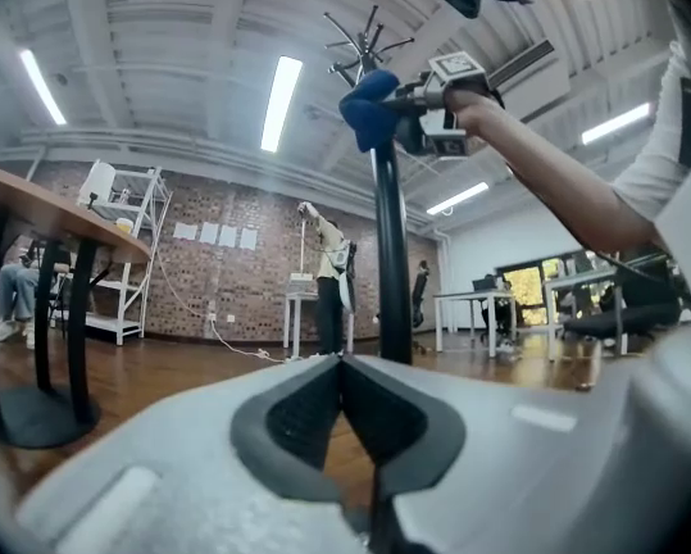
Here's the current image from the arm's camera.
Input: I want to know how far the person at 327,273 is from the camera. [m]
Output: About 1.870 metres.
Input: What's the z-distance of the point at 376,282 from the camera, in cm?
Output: Depth: 333.1 centimetres.
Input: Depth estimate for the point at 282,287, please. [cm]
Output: It's roughly 251.2 centimetres from the lens.
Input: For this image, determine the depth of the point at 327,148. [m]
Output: Looks like 2.427 metres.
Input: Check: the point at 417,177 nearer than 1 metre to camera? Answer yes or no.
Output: No
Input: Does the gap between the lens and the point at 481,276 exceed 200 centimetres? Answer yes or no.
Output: Yes
